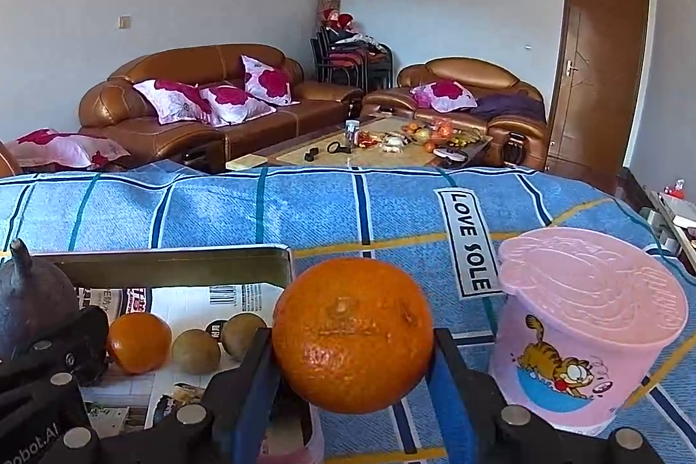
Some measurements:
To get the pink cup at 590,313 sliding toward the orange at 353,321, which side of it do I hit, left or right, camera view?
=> Right
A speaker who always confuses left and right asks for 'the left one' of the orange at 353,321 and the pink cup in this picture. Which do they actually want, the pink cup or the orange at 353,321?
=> The pink cup
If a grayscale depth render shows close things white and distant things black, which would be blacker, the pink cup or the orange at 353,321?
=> The pink cup
